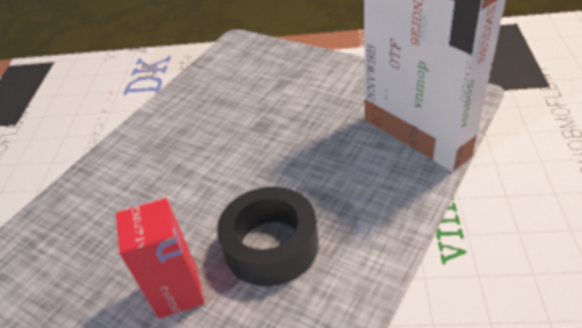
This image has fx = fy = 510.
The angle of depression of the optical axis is 43 degrees.
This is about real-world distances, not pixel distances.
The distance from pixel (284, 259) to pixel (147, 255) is 6 centimetres.
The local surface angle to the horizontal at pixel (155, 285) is 90 degrees.
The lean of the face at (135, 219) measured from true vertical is 90 degrees.
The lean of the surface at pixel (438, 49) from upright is 0 degrees.
